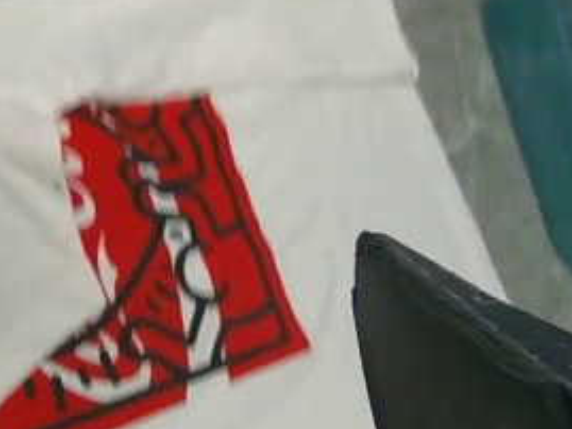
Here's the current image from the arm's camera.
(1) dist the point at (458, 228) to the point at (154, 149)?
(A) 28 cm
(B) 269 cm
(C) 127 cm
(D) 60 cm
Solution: (A)
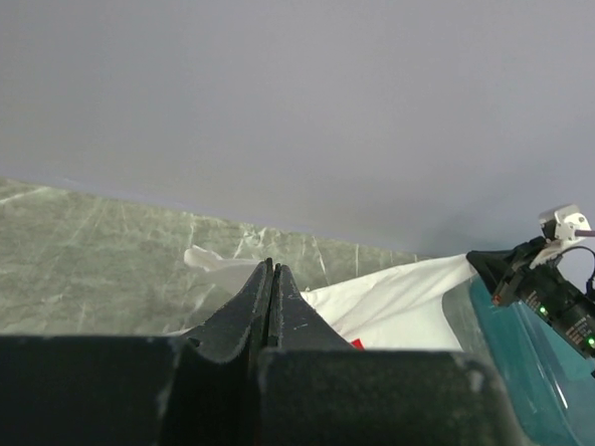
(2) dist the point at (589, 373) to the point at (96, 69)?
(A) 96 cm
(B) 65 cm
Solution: (A)
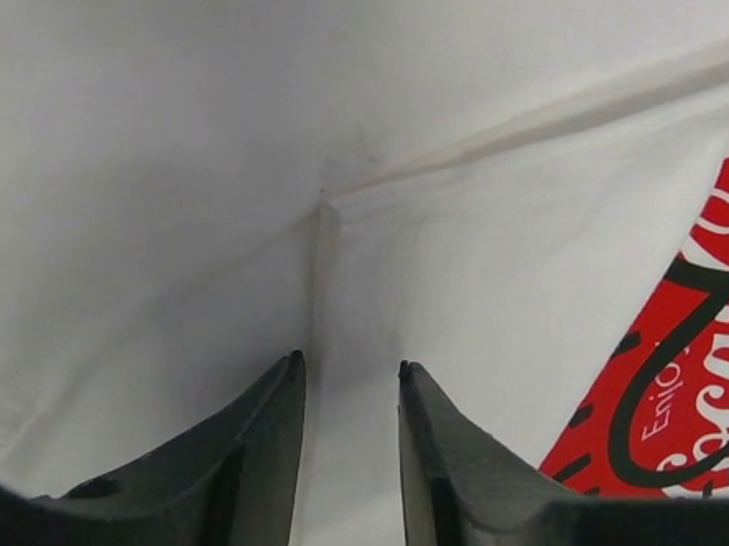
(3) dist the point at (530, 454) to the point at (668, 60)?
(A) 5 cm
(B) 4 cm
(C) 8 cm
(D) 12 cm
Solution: (D)
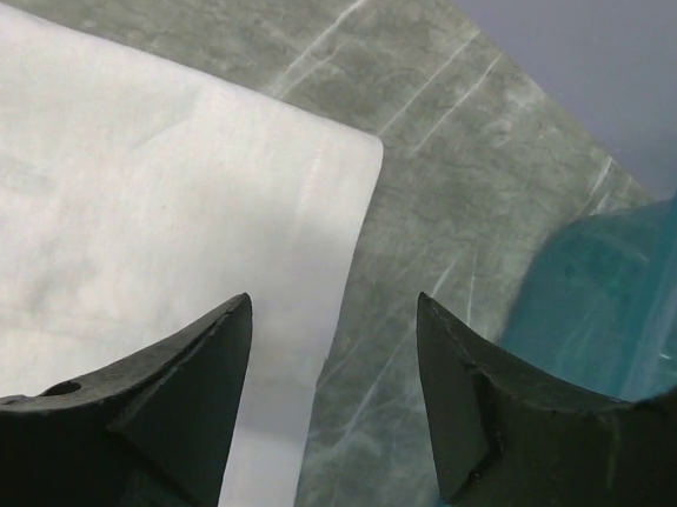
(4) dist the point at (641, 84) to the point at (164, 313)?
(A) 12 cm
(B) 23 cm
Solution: (B)
